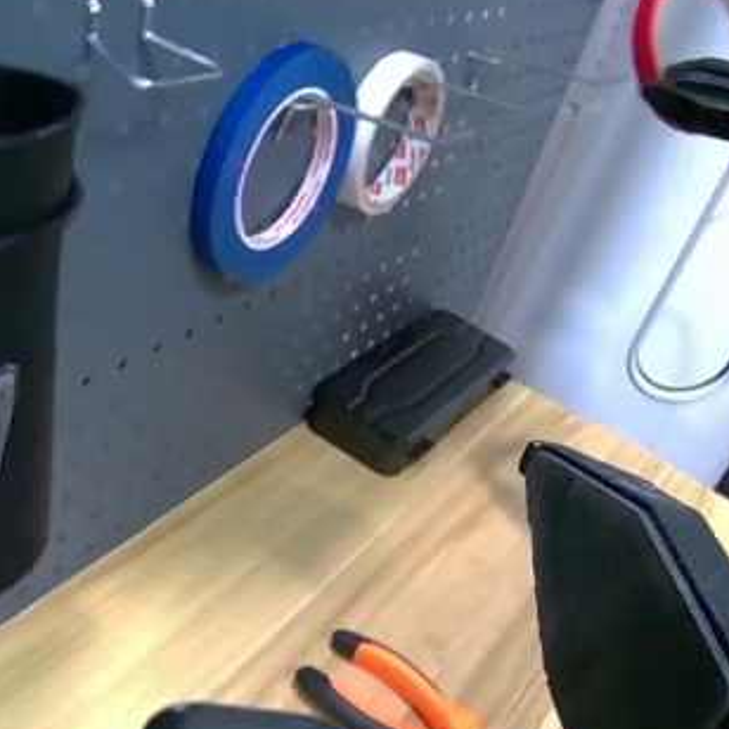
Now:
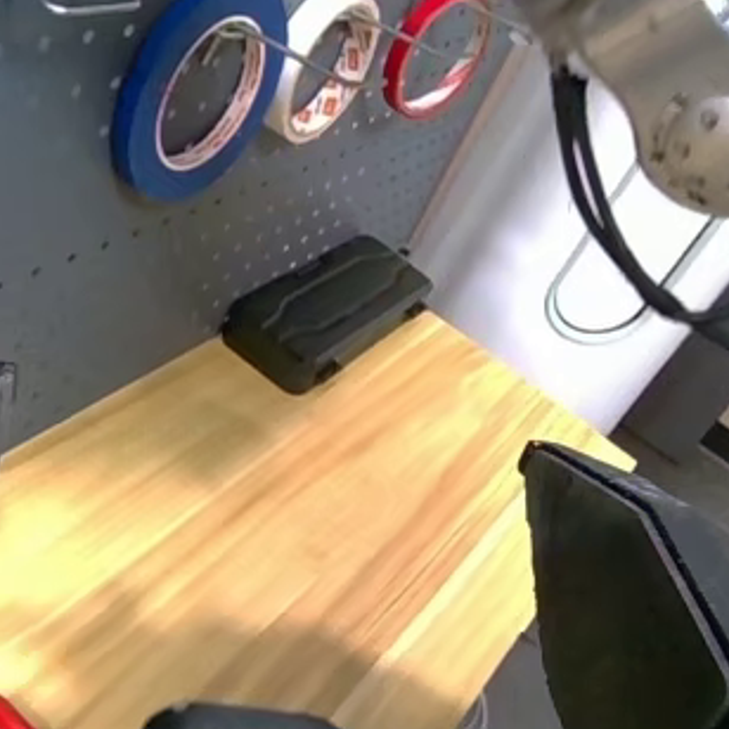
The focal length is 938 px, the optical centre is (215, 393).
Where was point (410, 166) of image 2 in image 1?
[478, 235]
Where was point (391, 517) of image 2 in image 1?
[511, 596]
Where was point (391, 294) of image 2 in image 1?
[475, 366]
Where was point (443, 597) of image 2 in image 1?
hidden
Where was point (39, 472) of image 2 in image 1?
[136, 576]
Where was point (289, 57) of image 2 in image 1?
[363, 121]
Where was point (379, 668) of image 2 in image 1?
out of view
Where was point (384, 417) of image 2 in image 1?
[486, 492]
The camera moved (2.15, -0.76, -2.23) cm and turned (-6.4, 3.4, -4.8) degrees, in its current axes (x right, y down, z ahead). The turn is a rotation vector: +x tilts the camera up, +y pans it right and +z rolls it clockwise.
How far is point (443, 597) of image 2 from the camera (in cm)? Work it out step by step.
Same point in image 1: hidden, so can't triangulate
Depth by eye ≈ 53.7 cm
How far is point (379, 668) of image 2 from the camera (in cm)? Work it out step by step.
Same point in image 1: out of view, so can't triangulate
Depth by eye ≈ 49.1 cm
